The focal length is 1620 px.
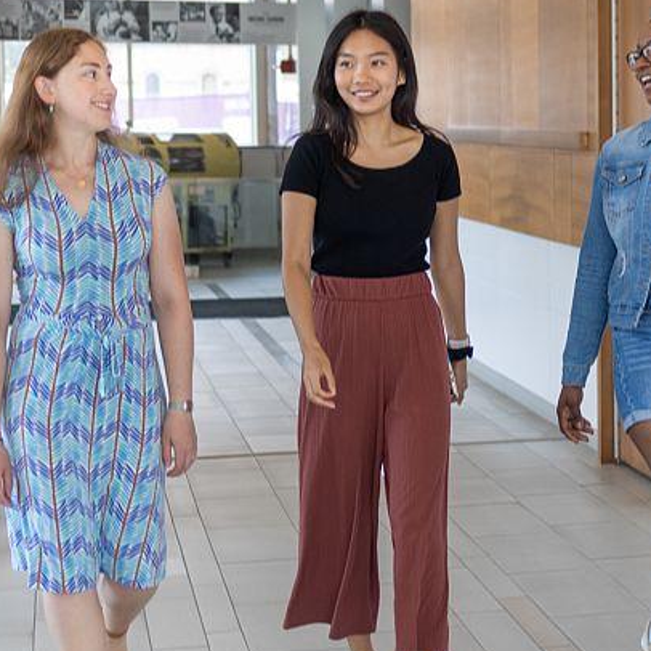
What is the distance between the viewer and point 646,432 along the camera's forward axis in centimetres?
354

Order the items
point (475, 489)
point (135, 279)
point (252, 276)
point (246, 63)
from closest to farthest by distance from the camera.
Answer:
point (135, 279) → point (475, 489) → point (252, 276) → point (246, 63)

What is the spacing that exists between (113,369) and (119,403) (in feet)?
0.24

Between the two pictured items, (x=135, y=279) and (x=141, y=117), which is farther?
(x=141, y=117)

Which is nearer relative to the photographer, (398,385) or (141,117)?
(398,385)

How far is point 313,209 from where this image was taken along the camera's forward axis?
354 cm

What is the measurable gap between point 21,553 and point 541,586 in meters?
2.04

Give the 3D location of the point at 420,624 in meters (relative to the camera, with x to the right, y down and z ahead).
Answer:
(0.21, 0.67, 3.60)

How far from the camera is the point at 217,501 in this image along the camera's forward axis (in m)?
6.10

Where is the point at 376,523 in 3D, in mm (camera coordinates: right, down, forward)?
(117, 460, 3754)

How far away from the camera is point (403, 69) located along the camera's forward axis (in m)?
3.60

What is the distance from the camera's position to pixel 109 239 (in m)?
3.23

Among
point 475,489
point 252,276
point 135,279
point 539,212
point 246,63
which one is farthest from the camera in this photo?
point 246,63

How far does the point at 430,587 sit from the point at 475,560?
1.58m

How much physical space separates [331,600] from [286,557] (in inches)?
59.6

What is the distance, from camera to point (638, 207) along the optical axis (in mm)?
3536

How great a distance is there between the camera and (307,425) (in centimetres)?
367

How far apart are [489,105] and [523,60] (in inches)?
22.8

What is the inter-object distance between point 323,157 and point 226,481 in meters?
3.08

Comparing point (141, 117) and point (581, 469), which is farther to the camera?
point (141, 117)

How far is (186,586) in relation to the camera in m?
4.91

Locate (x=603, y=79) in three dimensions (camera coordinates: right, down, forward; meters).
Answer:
(1.12, -0.99, 6.53)

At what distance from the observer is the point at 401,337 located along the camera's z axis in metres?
3.55
